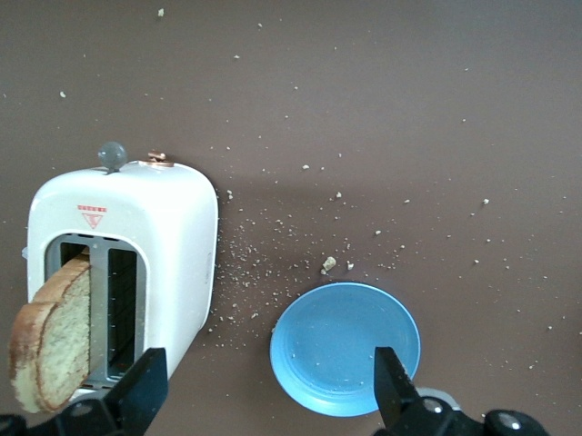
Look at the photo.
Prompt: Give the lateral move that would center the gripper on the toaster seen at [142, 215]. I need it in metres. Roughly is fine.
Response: Left by 0.11 m.

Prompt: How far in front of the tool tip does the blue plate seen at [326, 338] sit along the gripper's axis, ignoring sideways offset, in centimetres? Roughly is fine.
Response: 30 cm.

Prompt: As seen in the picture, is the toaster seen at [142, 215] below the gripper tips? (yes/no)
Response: No.

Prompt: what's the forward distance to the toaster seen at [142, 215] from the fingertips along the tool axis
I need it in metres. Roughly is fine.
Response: 0.13 m.

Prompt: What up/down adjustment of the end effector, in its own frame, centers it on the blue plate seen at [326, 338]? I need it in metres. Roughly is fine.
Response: Down by 0.12 m.

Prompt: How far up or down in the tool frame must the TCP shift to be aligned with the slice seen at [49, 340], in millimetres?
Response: Down by 32 mm.

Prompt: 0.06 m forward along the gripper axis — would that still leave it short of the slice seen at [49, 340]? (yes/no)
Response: Yes.

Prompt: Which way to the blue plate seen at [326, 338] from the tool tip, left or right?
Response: Right.

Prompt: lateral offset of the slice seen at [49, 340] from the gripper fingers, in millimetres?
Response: Left by 168 mm.

